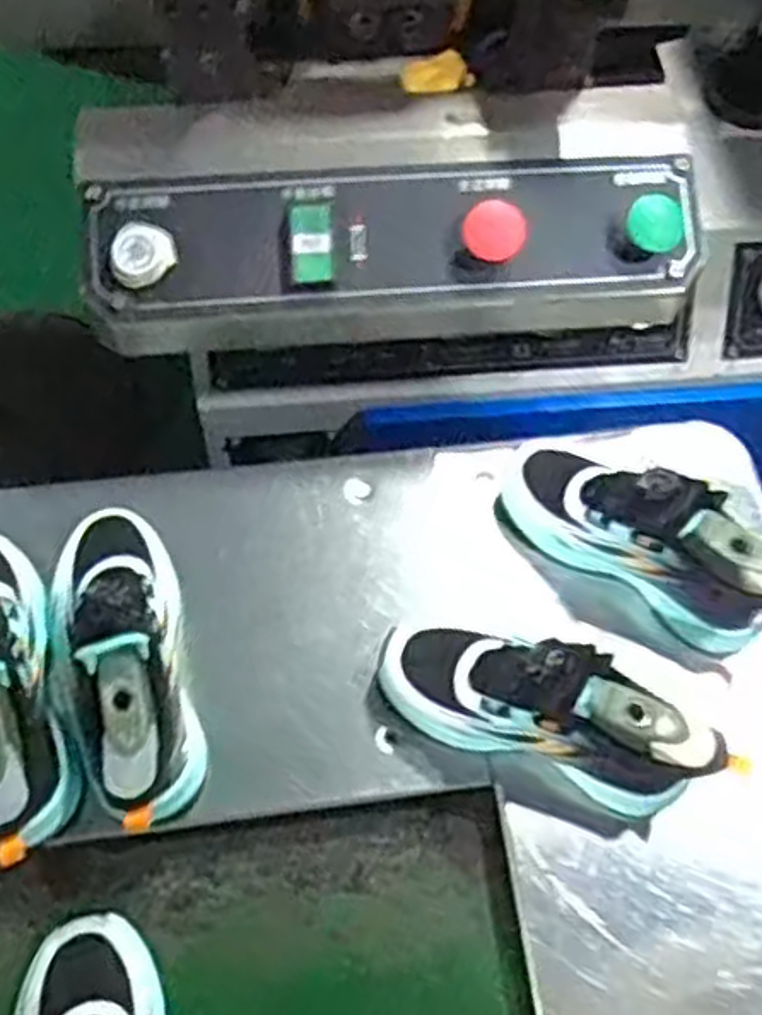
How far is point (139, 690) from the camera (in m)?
0.585
